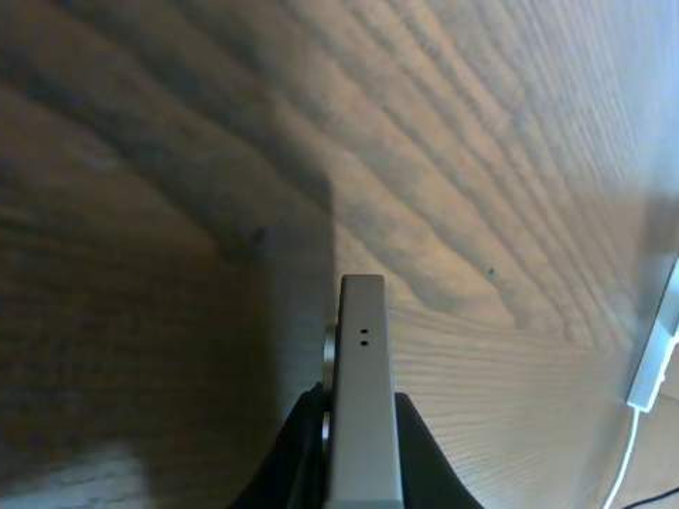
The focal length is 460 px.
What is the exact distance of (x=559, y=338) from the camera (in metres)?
0.270

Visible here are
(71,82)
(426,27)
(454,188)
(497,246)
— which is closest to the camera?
(71,82)

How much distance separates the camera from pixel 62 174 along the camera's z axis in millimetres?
67

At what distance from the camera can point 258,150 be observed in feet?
0.288

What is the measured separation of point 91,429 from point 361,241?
2.68 inches

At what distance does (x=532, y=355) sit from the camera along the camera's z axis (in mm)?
241

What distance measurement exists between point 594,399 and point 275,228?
1.393ft

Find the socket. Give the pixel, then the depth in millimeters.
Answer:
[661, 340], 562 millimeters

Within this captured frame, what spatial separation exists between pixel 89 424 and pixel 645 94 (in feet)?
1.062

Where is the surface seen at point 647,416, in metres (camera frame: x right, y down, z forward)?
(0.640, 0.337, 0.905)

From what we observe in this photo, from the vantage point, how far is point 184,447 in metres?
0.094

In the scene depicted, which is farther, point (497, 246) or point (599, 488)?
point (599, 488)

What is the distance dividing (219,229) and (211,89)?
2.4cm

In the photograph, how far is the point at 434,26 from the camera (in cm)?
11.4

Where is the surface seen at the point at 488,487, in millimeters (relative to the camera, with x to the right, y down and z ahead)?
(82, 128, 246)

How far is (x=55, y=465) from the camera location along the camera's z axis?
77 mm

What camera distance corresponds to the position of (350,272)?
0.116m

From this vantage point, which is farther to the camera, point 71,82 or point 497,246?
point 497,246
